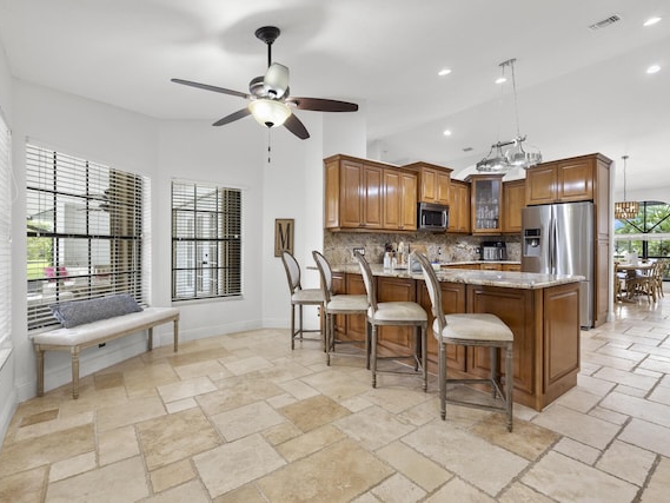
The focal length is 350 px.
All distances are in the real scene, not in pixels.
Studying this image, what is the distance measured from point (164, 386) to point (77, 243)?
5.60 ft

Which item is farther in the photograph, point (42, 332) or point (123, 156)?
point (123, 156)

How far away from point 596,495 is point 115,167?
4634 mm

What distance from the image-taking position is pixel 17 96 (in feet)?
9.91

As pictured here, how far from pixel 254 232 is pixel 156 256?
1.24 meters

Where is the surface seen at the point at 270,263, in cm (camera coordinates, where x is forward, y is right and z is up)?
(497, -89, -16)

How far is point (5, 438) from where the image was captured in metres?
2.28

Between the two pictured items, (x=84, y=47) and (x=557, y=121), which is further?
(x=557, y=121)

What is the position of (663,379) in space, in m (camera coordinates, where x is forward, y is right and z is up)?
(2.86, 2.78, -1.09)

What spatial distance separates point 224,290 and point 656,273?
8.71m

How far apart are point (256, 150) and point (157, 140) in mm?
1194

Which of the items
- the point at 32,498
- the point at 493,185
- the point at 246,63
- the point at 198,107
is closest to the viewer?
the point at 32,498

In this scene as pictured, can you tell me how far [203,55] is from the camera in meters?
3.21

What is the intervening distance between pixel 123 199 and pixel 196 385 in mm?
2275

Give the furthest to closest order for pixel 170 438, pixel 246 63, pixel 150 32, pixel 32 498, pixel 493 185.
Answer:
pixel 493 185, pixel 246 63, pixel 150 32, pixel 170 438, pixel 32 498

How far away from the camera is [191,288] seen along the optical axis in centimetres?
465

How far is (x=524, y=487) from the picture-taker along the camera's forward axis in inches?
64.7

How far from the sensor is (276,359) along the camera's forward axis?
3.65m

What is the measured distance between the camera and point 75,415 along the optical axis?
2.58m

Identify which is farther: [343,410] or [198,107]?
[198,107]

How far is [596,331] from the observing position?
457cm

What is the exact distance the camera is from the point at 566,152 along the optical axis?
22.9ft

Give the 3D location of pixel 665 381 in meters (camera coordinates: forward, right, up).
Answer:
(2.84, 2.78, -1.09)
